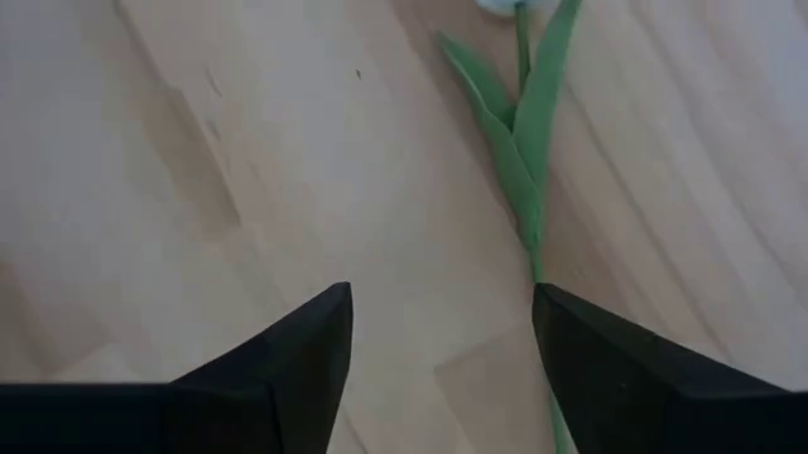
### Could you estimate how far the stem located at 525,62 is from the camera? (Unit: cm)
In camera coordinates, the stem located at 525,62 has a depth of 18.1 cm.

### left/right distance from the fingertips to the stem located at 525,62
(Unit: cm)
To be in line with the stem located at 525,62, the fingertips should slide 4.1 cm to the right.

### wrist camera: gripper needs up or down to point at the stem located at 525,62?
Seen from the hand camera, aiming at the stem located at 525,62 calls for a shift up.

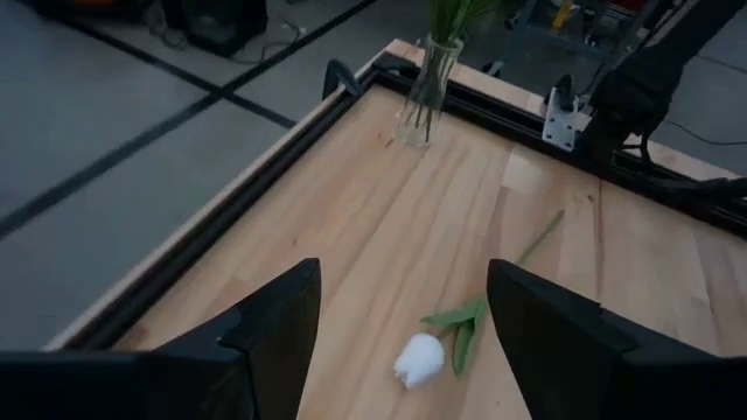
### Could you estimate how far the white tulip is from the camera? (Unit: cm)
In camera coordinates, the white tulip has a depth of 31.1 cm.

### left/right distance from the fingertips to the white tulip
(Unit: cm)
To be in line with the white tulip, the fingertips should slide 2.4 cm to the right.

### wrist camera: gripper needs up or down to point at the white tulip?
Seen from the hand camera, aiming at the white tulip calls for a shift down.

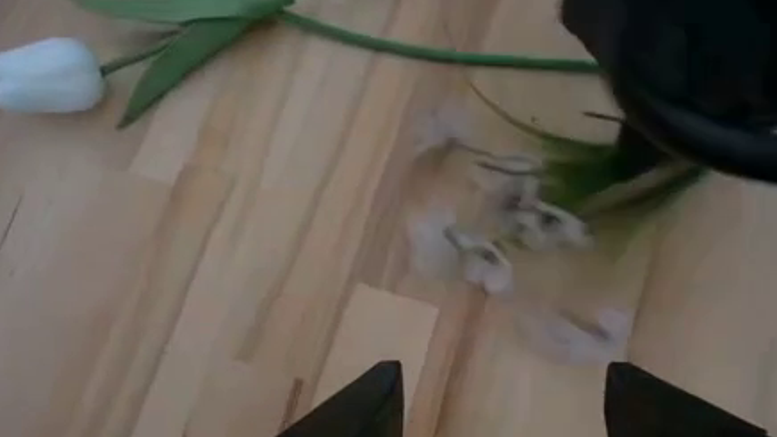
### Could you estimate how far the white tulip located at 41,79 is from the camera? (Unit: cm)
In camera coordinates, the white tulip located at 41,79 has a depth of 25.0 cm.

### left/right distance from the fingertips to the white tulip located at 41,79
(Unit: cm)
To be in line with the white tulip located at 41,79, the fingertips should slide 19.4 cm to the left.

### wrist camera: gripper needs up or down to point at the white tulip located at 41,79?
Seen from the hand camera, aiming at the white tulip located at 41,79 calls for a shift up.

